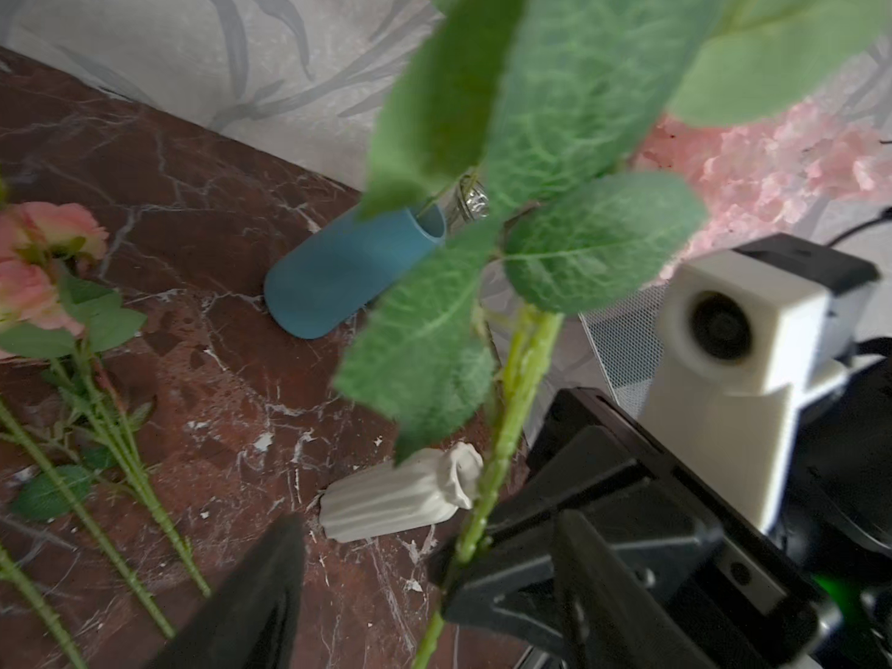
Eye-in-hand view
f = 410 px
**Question:** Which side of the pink rose at pixel x=30, y=231, left or right in the camera view, faces away from the blue vase?
**Answer:** left

**Question:** A curtain drawn sideways across the camera's view hides the pink rose at pixel x=30, y=231 sooner than the blue vase. Was it drawn from the left or right?
**Answer:** left

